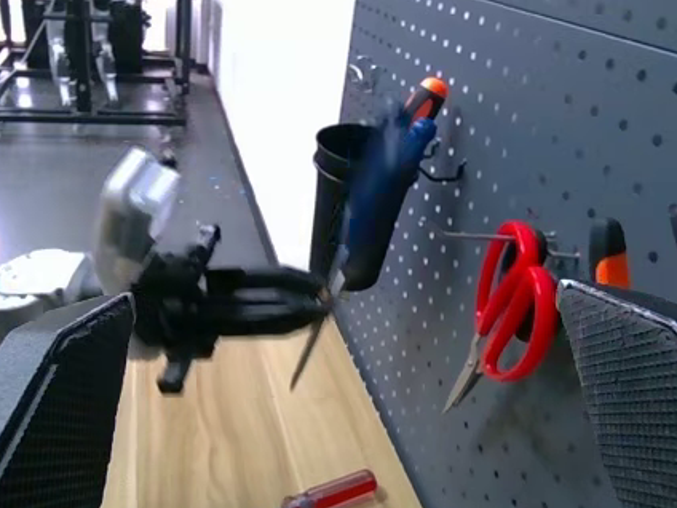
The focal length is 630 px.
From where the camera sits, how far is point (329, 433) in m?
0.579

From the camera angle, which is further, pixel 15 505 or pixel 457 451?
pixel 457 451

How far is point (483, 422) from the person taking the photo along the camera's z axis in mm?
464

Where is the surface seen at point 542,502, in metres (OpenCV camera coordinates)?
(0.128, 0.156, 0.397)

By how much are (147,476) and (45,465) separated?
19.12 inches

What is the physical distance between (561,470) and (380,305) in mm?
307

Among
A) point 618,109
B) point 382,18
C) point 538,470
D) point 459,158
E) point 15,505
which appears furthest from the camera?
point 382,18

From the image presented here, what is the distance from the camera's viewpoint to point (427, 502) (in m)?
0.546

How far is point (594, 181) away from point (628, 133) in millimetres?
31

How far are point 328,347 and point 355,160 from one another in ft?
0.947

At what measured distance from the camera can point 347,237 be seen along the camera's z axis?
18.92 inches

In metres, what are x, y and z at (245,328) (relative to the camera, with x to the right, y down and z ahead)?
(-0.057, 0.045, 0.379)

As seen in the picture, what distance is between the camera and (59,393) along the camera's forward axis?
7.0 cm

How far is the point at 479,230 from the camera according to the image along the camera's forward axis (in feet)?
1.480

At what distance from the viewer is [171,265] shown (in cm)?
36.8

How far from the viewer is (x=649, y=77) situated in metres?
0.303

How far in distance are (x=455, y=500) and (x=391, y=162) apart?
27.7 cm

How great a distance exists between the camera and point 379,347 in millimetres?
656

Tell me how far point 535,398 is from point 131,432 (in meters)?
0.353

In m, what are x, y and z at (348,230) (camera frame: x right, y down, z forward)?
(0.007, -0.018, 0.478)

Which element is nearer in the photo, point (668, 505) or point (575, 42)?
point (668, 505)

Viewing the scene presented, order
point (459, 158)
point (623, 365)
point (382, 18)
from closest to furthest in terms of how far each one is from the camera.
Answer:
point (623, 365), point (459, 158), point (382, 18)

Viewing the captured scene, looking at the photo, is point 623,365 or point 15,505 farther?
point 623,365
